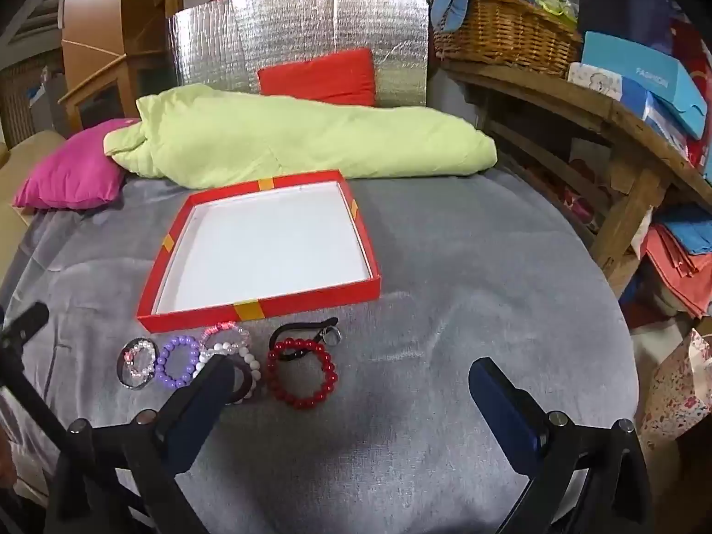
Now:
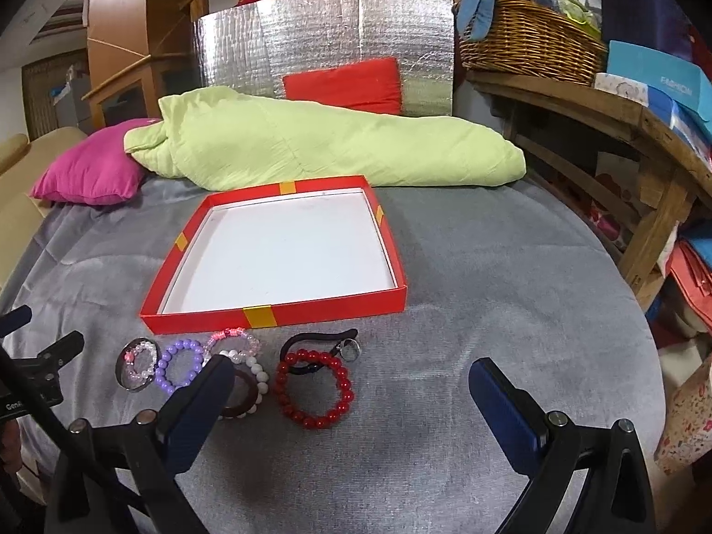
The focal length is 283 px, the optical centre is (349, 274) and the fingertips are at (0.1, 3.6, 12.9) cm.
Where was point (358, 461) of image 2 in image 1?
[345, 436]
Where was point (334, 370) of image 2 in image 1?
[319, 355]
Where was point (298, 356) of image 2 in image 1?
[285, 345]
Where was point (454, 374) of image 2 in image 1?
[427, 353]
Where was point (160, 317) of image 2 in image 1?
[154, 317]
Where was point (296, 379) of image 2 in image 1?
[285, 365]
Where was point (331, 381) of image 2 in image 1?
[316, 365]
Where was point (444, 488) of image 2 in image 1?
[423, 457]
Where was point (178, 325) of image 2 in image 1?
[172, 323]
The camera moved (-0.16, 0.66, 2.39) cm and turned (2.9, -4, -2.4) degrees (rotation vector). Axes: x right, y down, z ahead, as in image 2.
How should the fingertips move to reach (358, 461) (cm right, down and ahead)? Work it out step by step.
Same point in image 1: (345, 436)
Lens distortion: too large to triangulate
Depth ≈ 16.3 cm
Right of the camera ≈ 0.6 cm
Down from the camera ≈ 12.8 cm
From the fingertips = (right, down, depth) - fingertips = (0.6, 12.8, 16.3) - (0.1, 3.6, 12.9) = (0.5, 9.2, 3.4) cm
Between the fingers? no
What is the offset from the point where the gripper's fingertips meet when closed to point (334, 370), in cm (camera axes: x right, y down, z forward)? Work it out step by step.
Same point in image 1: (319, 355)
Lens distortion: small
Corrected for the turn = (319, 355) rotated by (-2.9, 4, 2.4) degrees = (335, 369)
Shift in x = 335 - 334 = 1 px, too small to triangulate
Depth ≈ 21.0 cm
Right of the camera ≈ -1.2 cm
Down from the camera ≈ 7.4 cm
From the fingertips = (right, down, depth) - fingertips = (-1.2, 7.4, 21.0) - (0.1, 3.6, 12.9) = (-1.3, 3.8, 8.1) cm
Between the fingers? no
